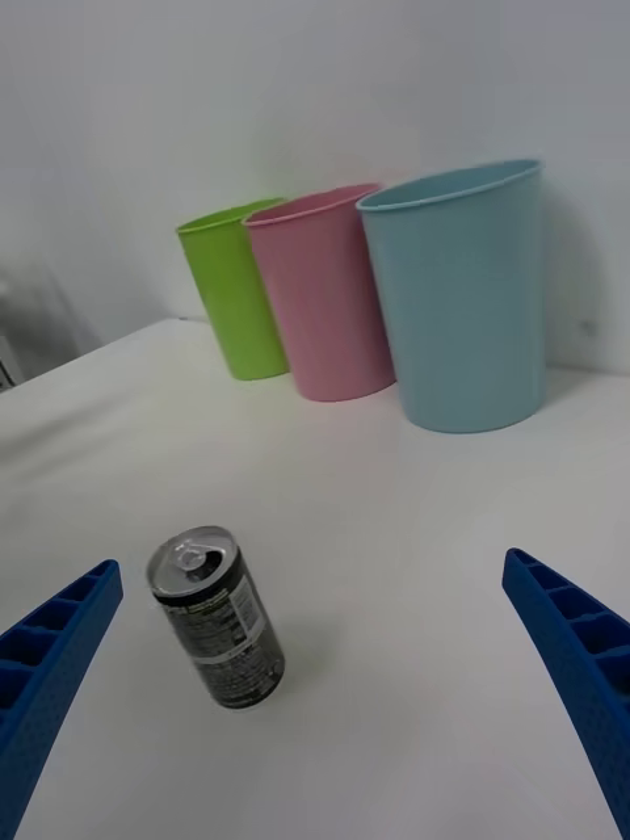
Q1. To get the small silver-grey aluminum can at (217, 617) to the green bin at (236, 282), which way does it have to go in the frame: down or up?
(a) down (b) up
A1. b

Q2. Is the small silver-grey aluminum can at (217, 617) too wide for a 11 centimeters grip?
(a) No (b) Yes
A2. a

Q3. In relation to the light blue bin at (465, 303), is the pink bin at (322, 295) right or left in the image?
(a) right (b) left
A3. b

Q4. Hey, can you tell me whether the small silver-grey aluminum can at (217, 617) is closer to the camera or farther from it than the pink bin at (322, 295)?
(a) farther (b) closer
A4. b

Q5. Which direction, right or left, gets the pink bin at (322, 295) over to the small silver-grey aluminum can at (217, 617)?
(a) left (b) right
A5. a

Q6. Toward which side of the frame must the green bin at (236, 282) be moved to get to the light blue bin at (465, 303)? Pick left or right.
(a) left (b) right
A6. b

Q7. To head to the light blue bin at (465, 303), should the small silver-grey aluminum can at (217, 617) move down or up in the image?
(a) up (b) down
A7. a

